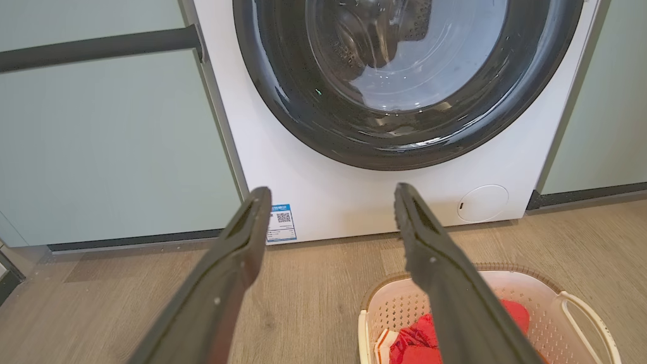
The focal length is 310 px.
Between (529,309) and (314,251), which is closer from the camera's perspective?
(529,309)

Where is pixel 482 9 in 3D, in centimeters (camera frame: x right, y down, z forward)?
(23.5, -25.6, 42.3)

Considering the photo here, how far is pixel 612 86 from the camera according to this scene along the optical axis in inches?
20.41

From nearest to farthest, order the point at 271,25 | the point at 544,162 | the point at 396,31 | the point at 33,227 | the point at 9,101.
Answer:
the point at 271,25 < the point at 396,31 < the point at 9,101 < the point at 544,162 < the point at 33,227

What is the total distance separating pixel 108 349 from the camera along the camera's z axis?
0.615m

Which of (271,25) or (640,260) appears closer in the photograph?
(271,25)

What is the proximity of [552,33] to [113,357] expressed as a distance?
91.7 cm

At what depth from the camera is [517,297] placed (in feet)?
1.567

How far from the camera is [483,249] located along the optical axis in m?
0.681

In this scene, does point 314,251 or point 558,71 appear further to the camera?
point 314,251

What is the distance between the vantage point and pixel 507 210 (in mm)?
683

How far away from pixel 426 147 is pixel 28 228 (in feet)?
2.777

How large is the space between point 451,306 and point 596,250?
0.819 metres

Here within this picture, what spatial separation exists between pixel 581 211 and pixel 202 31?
0.921m

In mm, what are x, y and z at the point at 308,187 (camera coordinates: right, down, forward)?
(-28, 10, 620)

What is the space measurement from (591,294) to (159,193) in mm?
863

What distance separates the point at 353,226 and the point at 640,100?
629 millimetres

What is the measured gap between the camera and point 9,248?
2.417ft

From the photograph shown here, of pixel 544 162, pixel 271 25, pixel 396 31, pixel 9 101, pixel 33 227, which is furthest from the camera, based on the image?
pixel 33 227

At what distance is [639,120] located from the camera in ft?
1.859

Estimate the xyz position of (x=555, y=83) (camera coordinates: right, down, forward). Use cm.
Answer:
(40.1, -17.0, 49.4)

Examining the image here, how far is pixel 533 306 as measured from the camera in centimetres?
45.9

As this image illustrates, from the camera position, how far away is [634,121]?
568mm
